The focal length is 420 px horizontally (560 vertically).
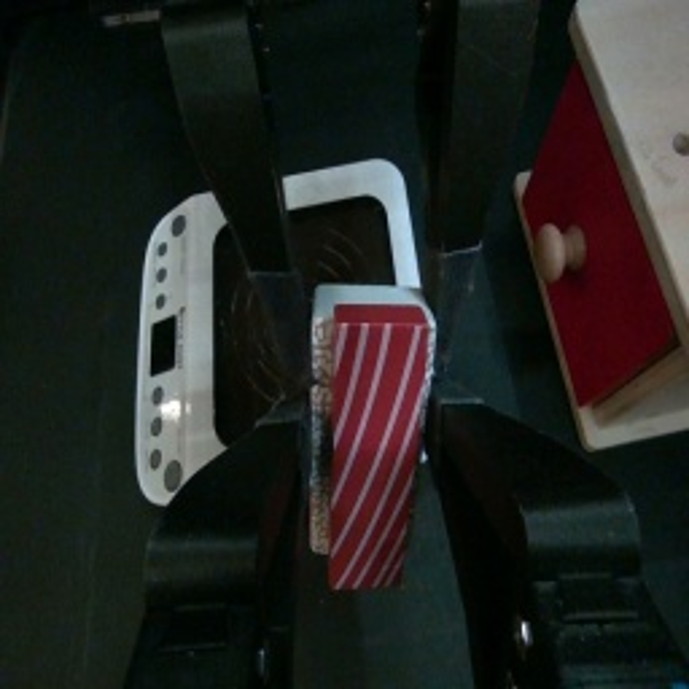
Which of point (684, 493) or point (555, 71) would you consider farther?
point (555, 71)

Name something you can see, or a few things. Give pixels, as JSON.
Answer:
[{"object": "salmon sushi", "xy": [375, 458]}]

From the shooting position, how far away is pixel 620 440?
235 millimetres

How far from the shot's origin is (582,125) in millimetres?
201

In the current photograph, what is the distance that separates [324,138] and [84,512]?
25.5cm

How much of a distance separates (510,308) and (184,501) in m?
0.24

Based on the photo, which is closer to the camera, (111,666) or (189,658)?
(189,658)

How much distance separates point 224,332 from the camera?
0.901 ft

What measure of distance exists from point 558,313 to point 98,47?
43.7cm

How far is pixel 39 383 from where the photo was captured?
0.28 m

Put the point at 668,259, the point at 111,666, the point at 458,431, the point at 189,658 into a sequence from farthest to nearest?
the point at 111,666
the point at 668,259
the point at 458,431
the point at 189,658

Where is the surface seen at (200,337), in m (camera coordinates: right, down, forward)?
(-0.091, -0.004, 0.269)

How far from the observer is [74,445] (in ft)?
0.88

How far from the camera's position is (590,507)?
7.2 cm

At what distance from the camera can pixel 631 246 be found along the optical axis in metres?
0.18

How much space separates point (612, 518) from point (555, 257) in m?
0.16

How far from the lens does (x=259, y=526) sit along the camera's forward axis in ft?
0.24

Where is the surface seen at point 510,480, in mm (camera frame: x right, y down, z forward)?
(31, 19, 80)
